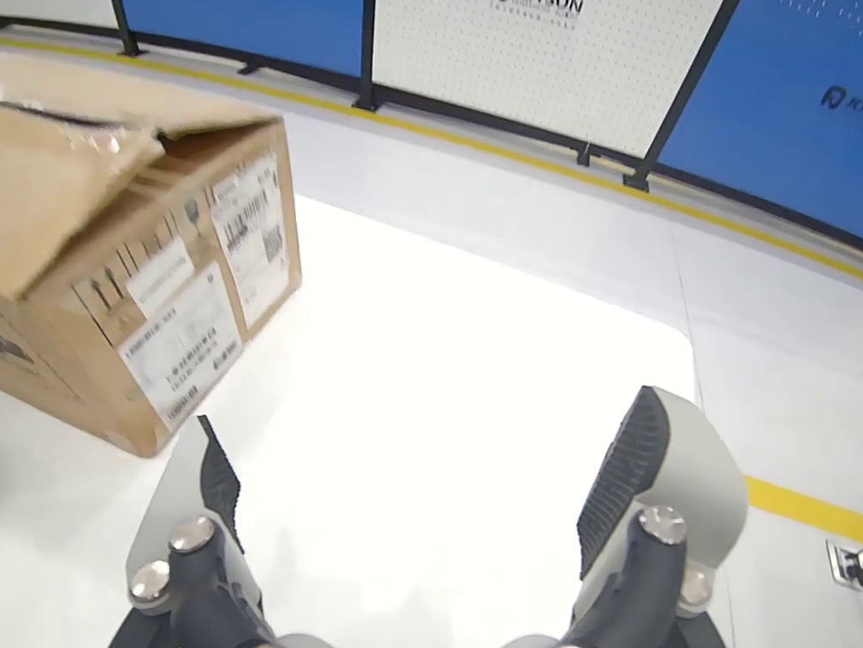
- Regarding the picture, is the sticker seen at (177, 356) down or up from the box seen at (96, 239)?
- Down
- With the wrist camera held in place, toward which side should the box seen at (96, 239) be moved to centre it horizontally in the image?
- Right
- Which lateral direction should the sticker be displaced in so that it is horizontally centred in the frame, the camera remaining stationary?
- Right
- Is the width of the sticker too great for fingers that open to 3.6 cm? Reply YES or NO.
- YES
